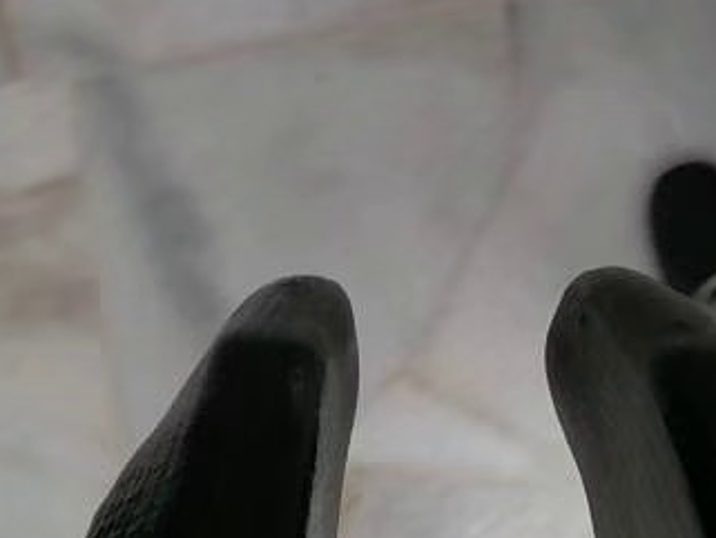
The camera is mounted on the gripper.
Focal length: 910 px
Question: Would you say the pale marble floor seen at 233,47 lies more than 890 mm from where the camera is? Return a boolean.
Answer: false

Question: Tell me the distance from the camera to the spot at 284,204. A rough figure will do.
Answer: roughly 675 mm

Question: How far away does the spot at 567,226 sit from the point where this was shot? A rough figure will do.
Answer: roughly 631 mm

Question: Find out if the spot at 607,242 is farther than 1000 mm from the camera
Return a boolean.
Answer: false

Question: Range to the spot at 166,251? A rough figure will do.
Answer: roughly 702 mm

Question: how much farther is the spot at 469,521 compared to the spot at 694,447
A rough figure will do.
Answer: roughly 603 mm

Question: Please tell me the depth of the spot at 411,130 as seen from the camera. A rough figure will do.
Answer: roughly 649 mm

